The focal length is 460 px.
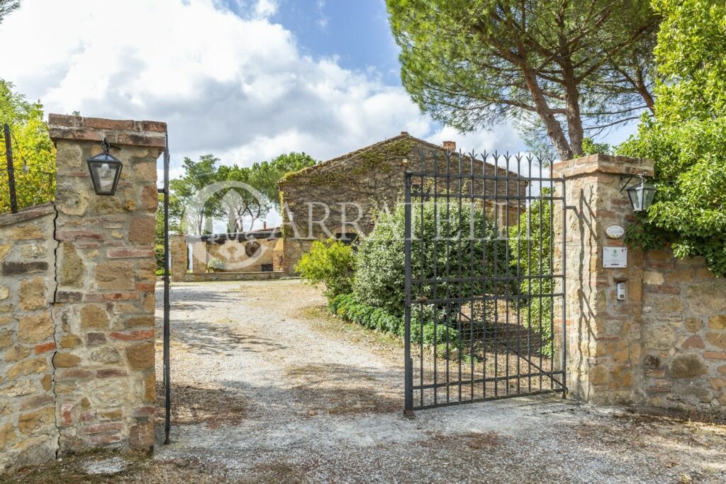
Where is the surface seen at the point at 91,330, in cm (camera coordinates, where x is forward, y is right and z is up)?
(315, -185, -60)

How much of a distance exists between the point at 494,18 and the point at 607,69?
3.04 m

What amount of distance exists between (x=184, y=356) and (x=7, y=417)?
3414mm

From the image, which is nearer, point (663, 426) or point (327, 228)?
point (663, 426)

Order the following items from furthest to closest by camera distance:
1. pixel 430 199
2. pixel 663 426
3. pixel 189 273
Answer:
pixel 189 273
pixel 430 199
pixel 663 426

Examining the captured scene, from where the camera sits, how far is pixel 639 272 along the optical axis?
445 cm

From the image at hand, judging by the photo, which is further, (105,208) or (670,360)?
(670,360)

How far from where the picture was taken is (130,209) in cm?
321

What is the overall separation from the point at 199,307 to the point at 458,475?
28.3ft

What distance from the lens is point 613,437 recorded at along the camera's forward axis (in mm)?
3750

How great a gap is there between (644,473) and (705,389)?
5.85ft

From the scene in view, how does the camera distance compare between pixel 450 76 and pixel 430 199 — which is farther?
pixel 450 76

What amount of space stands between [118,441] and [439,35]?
9769 mm

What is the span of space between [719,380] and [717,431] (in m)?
0.61

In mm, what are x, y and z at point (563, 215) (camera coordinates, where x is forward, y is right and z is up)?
(4484, 1949, 254)

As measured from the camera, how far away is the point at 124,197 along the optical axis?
321 centimetres

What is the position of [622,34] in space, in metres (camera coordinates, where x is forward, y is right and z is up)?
(9.27, 5.19, 4.16)

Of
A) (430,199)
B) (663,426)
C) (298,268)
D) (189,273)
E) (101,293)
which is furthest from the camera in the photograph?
(189,273)

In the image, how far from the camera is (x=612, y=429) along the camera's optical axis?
3.90 m

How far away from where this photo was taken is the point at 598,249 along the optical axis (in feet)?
14.1

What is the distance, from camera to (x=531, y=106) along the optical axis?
11.0 m

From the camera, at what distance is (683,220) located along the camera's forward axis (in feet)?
13.0

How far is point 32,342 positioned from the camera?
302 centimetres
